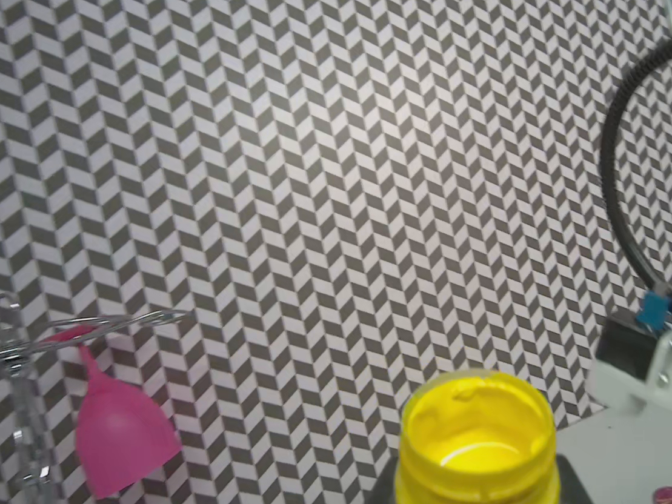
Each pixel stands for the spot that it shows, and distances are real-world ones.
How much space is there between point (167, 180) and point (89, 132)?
0.310ft

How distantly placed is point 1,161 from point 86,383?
0.257 m

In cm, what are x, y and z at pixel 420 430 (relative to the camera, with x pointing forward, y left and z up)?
(7.4, -1.6, -3.0)

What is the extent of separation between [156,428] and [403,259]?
350 millimetres

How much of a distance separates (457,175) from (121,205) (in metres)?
0.444

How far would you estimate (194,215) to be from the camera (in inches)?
23.60

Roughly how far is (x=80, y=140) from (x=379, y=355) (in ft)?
1.464

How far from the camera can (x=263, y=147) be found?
0.601 metres

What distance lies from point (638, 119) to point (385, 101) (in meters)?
0.474

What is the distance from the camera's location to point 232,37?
1.950ft

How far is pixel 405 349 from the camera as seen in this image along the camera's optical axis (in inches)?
24.01

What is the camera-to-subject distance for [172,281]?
59.9cm

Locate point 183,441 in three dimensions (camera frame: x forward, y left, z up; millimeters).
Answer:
(603, 179, -224)

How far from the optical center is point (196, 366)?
602 millimetres

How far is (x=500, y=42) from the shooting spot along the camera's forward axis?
610mm

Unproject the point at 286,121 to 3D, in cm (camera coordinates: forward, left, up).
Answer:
(60.2, 5.9, 16.9)

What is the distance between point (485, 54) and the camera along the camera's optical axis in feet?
1.999

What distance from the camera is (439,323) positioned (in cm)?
61.2
